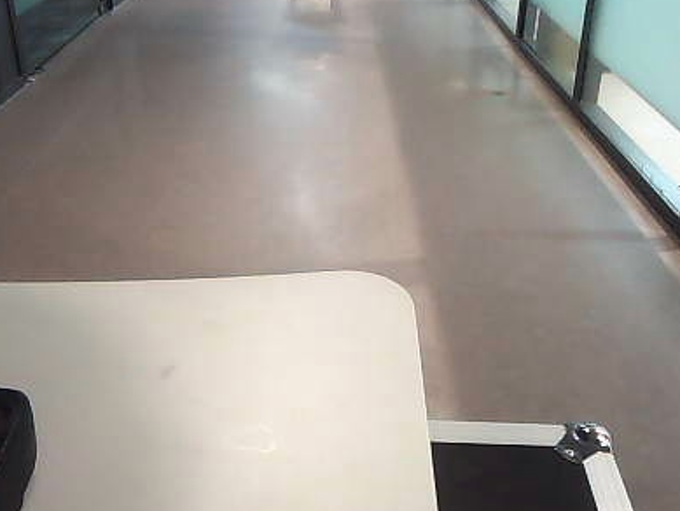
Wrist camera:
Can you tell me whether pixel column 214, row 459 or pixel column 175, row 242 is closer to the camera?
Answer: pixel column 214, row 459
Compare the depth of pixel column 598, row 198 and pixel column 658, row 417. Which is farther?
Answer: pixel column 598, row 198
What's the z-distance of pixel column 77, row 273 from the camera? In m, please.
Answer: 1.95
Is pixel column 119, row 11 in excess of 3 m from the lens?
Answer: yes
Determine whether pixel column 411, row 62 is positioned at a distance of less than 2 m from the camera.
Answer: no
How far are pixel column 214, row 459 and pixel column 598, row 198 from each other? In m, please.
Answer: 2.14
